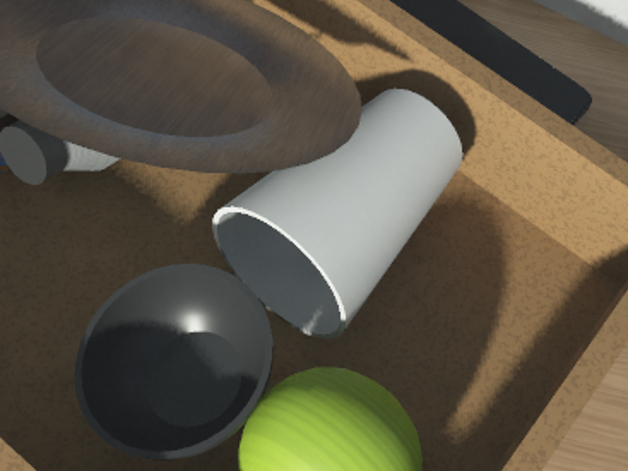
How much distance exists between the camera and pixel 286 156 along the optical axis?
41.0 cm

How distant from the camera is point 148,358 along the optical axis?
17.65 inches

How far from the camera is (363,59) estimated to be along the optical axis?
0.54 m

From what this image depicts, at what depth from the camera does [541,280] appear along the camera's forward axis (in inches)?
20.37

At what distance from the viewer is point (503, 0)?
24.58 inches

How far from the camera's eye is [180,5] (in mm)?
510

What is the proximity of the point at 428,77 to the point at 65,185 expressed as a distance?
20.0 centimetres

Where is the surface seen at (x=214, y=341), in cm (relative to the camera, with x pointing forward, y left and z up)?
(44.7, 4.5, -4.8)

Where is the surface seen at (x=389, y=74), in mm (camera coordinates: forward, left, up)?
(532, -42, 90)

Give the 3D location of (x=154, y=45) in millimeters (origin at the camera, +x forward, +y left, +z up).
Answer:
(478, 78, 94)

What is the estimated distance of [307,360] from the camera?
1.578 feet

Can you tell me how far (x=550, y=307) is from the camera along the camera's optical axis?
20.06 inches

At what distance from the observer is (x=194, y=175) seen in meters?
0.53
